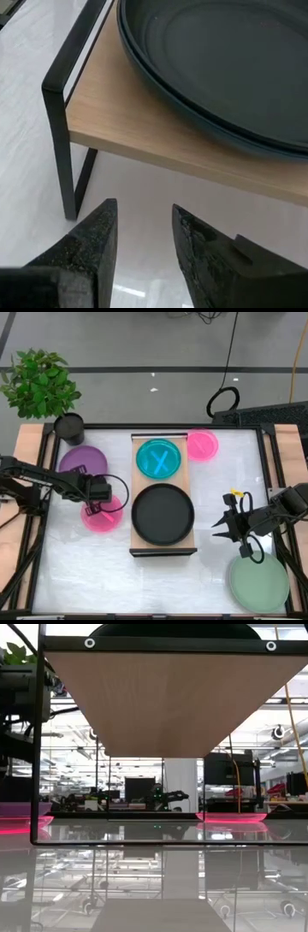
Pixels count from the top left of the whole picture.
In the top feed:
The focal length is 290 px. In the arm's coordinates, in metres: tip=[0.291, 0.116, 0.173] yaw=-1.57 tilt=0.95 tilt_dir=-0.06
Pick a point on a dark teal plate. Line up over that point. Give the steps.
Dark teal plate: at (199, 123)
Going straight down, the gripper lands at: (106, 288)
Offset right in the picture ~ 0.034 m
Offset up in the picture ~ 0.051 m
Picture right, in the arm's axes = (cos(yaw), sin(yaw)) = (cos(-1.57), sin(-1.57)) = (0.001, -1.000)
Picture up, in the arm's axes = (-sin(yaw), cos(yaw)) = (1.000, 0.001)
Move = offset right * picture right + offset up * picture up = 0.034 * (0.001, -1.000) + 0.051 * (1.000, 0.001) = (0.051, -0.034) m
Goal = tip + move = (0.291, 0.116) + (0.051, -0.034) = (0.342, 0.082) m
Length of the move = sqrt(0.051**2 + (-0.034)**2) = 0.061 m
Lined up to begin with (within 0.02 m)? 0.061 >= 0.02, so no
